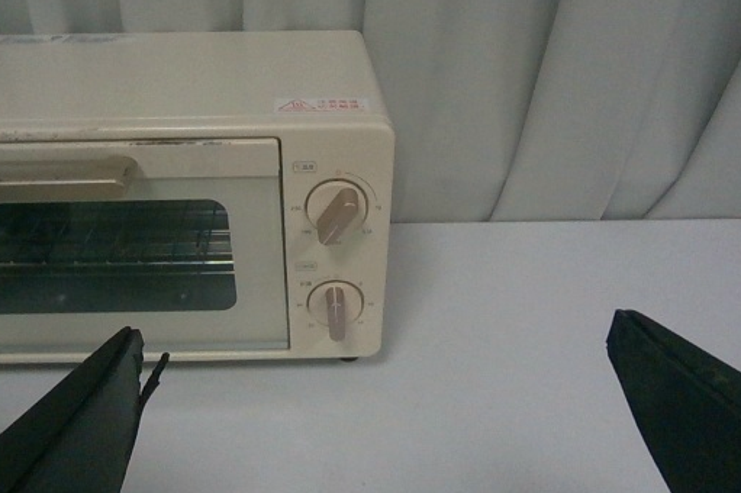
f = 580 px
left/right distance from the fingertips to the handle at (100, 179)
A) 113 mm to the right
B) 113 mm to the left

B

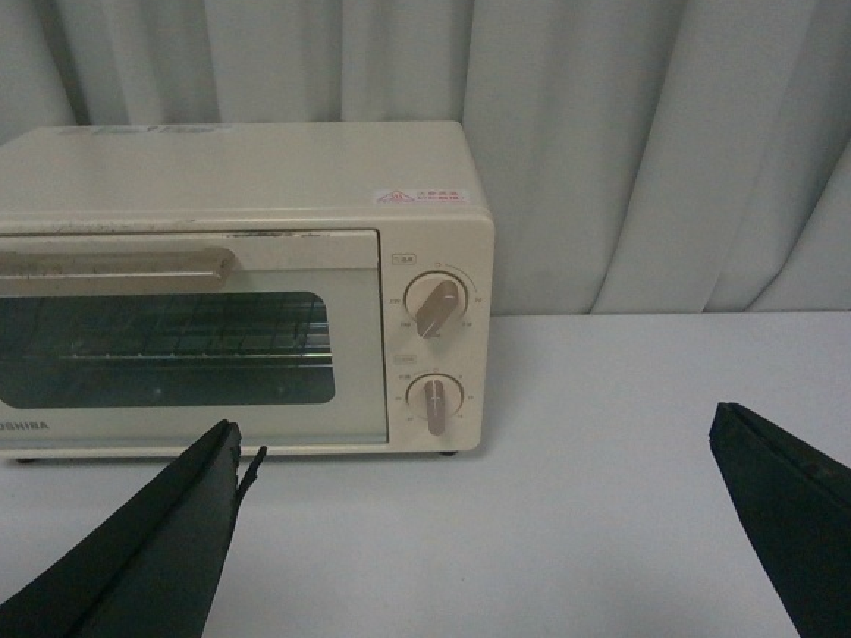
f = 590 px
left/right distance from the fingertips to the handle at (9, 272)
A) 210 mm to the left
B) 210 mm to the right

A

